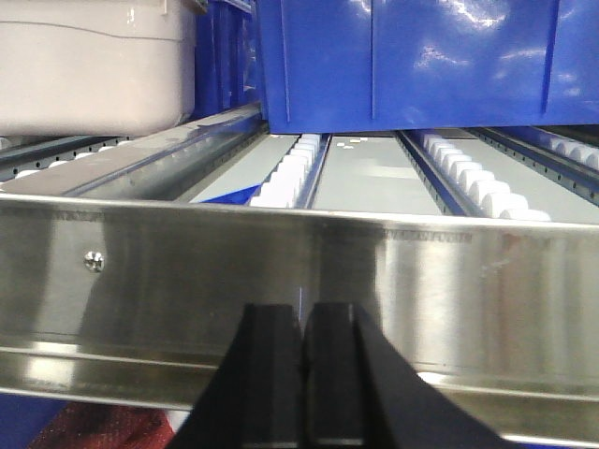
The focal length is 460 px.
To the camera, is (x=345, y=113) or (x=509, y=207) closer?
(x=509, y=207)

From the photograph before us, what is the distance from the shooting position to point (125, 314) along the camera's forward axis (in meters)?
0.18

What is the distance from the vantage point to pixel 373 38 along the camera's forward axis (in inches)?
20.27

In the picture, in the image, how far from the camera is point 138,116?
18.43 inches

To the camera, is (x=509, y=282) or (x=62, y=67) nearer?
(x=509, y=282)

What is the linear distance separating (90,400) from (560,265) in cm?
20.4

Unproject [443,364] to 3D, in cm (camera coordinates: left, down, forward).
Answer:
(-5.2, 5.6, 16.9)

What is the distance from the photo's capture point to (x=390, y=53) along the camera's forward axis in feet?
1.70

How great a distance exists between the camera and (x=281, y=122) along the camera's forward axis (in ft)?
1.84

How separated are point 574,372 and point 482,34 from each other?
42.9 cm

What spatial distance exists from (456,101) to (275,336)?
49.7 centimetres

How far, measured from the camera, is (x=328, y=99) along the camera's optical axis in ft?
1.78

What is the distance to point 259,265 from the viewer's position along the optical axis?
0.17 meters

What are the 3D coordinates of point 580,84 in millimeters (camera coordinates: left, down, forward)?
(-303, -136, 503)

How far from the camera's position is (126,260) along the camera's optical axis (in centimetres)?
17.6

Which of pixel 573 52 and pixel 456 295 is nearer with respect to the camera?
pixel 456 295

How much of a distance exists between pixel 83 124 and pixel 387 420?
0.48 m

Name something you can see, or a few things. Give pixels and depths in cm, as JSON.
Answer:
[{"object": "white bin", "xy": [94, 70], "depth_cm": 44.2}, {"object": "rail", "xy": [448, 282], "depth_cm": 16.4}]
